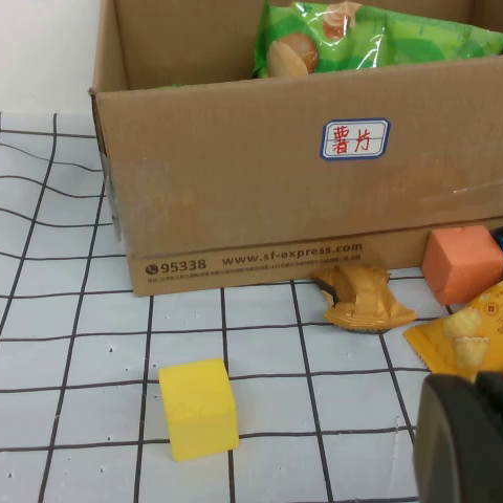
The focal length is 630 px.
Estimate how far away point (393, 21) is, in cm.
46.1
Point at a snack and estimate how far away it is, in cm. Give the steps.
Location: (351, 36)
Opposite edges: (257, 40), (484, 29)
Span in the image = sqrt((484 - 257)**2 + (40 - 29)**2) = 227 px
Real span ~ 16.0 cm
Depth = focal length * real span / span in the image = 630 * 16.0 / 227 = 44.4 cm
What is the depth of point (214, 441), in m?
0.336
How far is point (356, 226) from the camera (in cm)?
41.0
